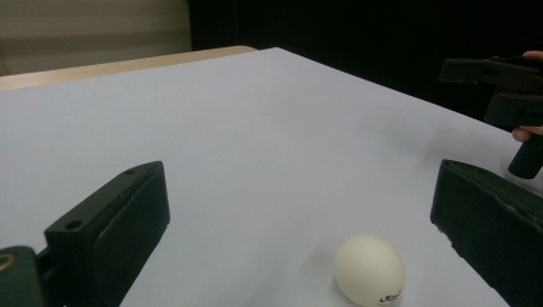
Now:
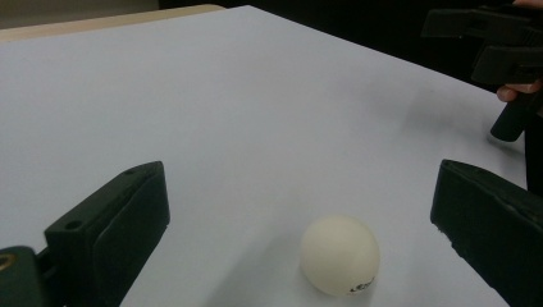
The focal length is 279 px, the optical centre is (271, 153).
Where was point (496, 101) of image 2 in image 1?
[512, 141]
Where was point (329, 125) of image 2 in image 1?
[354, 159]
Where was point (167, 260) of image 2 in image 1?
[219, 268]
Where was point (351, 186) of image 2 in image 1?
[376, 213]
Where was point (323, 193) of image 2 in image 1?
[351, 219]
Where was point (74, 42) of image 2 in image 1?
[133, 80]
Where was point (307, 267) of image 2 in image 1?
[341, 279]
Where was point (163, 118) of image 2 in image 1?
[209, 147]
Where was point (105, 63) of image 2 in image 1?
[159, 98]
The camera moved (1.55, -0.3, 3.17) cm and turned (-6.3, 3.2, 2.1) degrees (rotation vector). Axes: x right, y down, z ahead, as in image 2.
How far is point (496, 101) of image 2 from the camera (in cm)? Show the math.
Same point in image 1: (512, 141)
Lens distortion: small
With the camera's turn undone = (512, 141) rotated by (6.3, -3.2, -2.1) degrees = (488, 103)
Shift in x = 488 - 496 = -8 px, too small to triangulate
Depth ~ 38.3 cm
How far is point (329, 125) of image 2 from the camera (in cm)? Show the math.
Same point in image 1: (354, 159)
Lens distortion: small
With the camera's turn undone = (354, 159) rotated by (6.3, -3.2, -2.1) degrees = (337, 126)
Shift in x = 337 - 329 = 8 px, too small to triangulate
Depth ~ 27.2 cm
